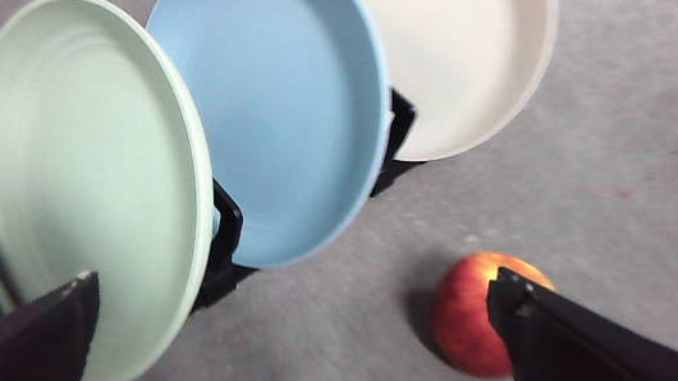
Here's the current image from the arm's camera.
I want to touch the light blue plate @ (269, 37). How should I move, in my own frame?
=> 17 mm left, 24 mm up and 253 mm forward, gripper frame.
The red apple - right of the hand or not?
=> yes
Check whether the green plate @ (87, 165) lies right of the TCP.
=> no
From the camera, how far is the green plate @ (87, 165)?
=> The depth is 310 mm.
Tell me how much farther the gripper must advance to line up with the red apple.
=> Around 168 mm forward.
